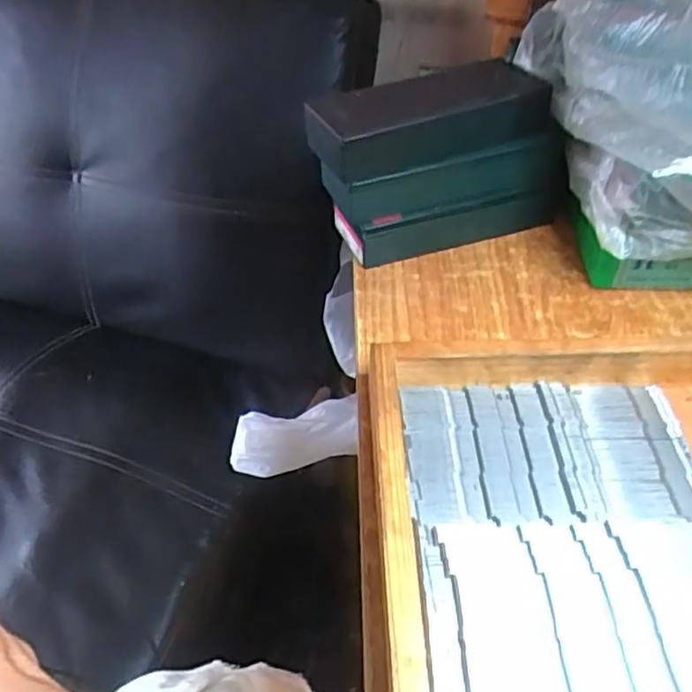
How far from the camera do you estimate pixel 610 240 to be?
0.375m

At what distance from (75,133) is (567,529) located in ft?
2.690

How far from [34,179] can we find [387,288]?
2.207 feet

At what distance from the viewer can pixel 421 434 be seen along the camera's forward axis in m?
0.322

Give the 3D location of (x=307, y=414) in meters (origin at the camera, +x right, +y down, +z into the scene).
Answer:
(-0.045, 0.081, 0.755)

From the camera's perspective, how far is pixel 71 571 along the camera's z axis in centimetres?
65.0

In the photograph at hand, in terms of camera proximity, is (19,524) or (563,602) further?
(19,524)

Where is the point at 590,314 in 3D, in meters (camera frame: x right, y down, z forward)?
(0.152, -0.020, 0.397)

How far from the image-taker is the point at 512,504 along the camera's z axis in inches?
11.54

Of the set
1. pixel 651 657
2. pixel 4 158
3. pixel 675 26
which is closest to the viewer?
pixel 651 657

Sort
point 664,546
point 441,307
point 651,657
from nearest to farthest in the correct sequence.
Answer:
point 651,657
point 664,546
point 441,307

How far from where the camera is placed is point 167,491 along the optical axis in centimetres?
72.0

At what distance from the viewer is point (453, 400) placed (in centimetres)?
33.7

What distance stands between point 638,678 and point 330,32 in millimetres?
680

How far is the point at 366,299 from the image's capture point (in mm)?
410

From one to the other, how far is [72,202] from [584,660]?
0.859 meters

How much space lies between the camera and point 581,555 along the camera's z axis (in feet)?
0.892

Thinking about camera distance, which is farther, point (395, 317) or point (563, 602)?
point (395, 317)

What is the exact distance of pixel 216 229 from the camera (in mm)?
817

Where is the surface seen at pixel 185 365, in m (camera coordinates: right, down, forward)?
(-0.216, 0.027, 0.861)

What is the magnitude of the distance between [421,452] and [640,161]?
0.205 metres

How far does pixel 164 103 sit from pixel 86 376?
36.5cm

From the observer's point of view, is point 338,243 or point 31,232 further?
point 31,232
